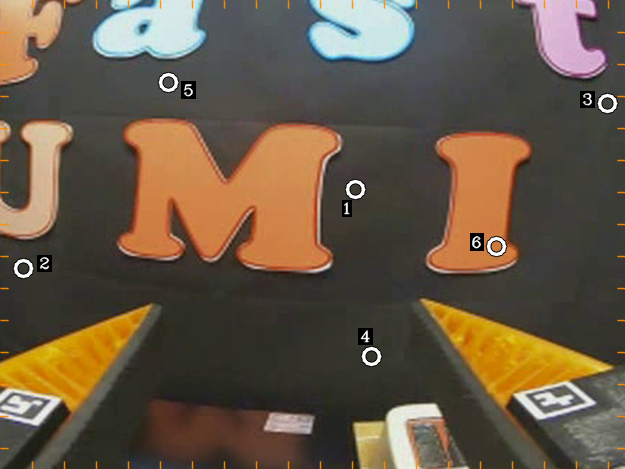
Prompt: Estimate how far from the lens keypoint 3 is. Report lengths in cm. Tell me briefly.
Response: Depth: 78.1 cm.

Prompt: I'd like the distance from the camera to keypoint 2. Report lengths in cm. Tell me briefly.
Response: It's roughly 85.0 cm from the lens.

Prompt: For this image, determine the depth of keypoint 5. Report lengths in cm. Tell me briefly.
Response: About 79.6 cm.

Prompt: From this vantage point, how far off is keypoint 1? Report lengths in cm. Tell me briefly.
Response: Approximately 79.0 cm.

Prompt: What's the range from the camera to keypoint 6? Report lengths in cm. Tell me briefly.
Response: About 79.4 cm from the camera.

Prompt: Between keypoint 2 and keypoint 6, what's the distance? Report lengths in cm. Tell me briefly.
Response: Estimated: 92.7 cm.

